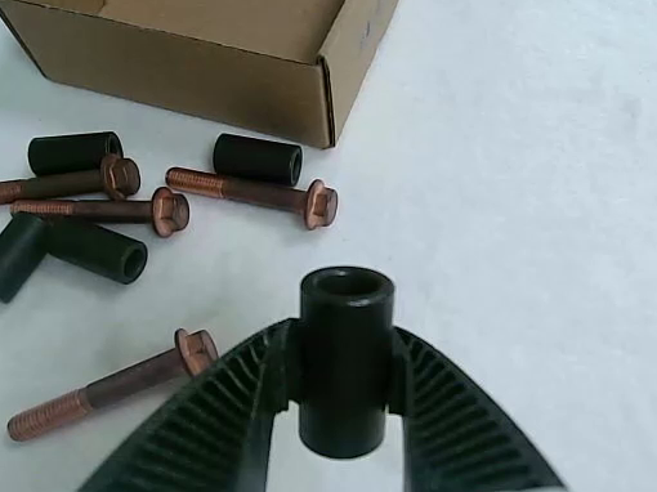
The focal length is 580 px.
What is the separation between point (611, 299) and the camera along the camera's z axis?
0.22 meters

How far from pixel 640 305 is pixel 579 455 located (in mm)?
63

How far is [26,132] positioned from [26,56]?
0.163 ft

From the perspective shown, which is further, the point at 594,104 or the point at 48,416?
the point at 594,104

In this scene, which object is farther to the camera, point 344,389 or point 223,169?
point 223,169

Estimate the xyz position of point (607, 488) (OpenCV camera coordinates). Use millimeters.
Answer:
(92, 80, 187)

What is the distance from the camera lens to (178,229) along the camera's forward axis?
0.24 m

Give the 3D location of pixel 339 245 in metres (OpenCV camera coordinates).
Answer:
(0.005, 0.000, 0.238)

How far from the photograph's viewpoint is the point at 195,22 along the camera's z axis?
0.990 ft

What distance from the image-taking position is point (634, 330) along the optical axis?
0.690 feet

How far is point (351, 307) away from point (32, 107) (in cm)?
23.0

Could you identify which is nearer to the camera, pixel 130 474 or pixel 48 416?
pixel 130 474

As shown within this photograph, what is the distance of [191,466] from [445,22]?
0.854ft

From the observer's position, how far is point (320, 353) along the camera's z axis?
13.1 centimetres

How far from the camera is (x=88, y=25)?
0.24 meters

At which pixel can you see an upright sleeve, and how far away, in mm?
[347,302], 127 mm

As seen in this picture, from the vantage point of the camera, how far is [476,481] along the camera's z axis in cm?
8.5

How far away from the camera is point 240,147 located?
0.802ft
